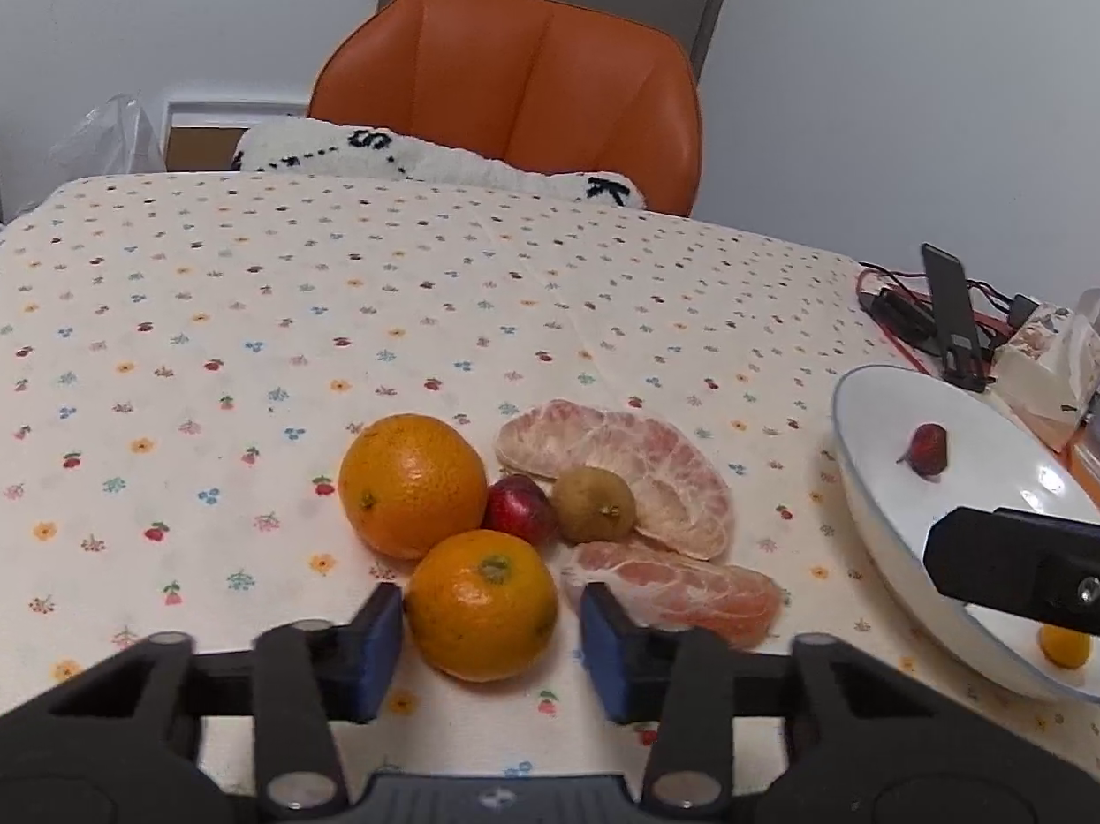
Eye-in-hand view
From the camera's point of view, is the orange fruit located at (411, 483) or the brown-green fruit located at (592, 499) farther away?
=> The brown-green fruit, it's more distant.
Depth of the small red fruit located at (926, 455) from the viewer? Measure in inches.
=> Approximately 10.8 in.
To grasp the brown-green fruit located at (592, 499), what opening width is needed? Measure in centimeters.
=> Probably around 2.6 cm.
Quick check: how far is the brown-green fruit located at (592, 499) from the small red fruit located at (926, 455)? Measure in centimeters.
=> Roughly 19.7 cm in a straight line.
